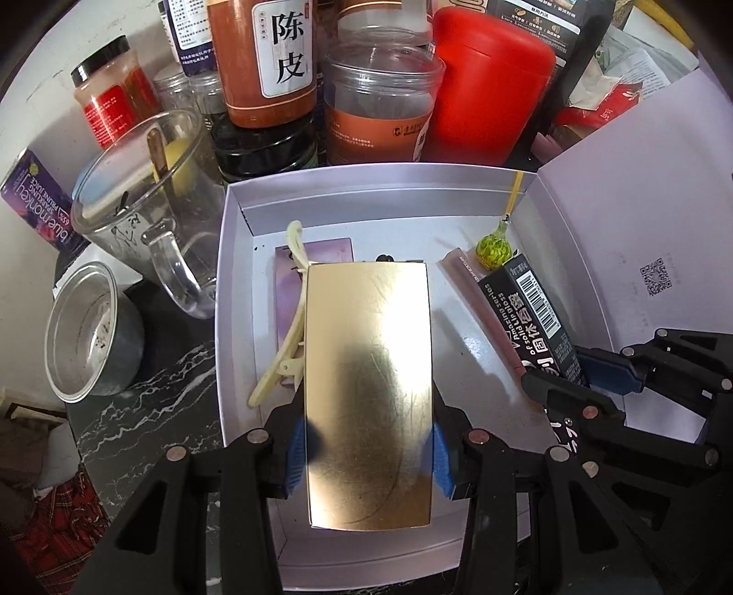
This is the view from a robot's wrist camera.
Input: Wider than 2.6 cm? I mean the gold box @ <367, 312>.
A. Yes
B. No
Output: A.
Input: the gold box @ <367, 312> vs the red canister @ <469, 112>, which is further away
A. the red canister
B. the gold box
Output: A.
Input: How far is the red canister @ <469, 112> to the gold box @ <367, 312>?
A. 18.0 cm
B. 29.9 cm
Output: A.
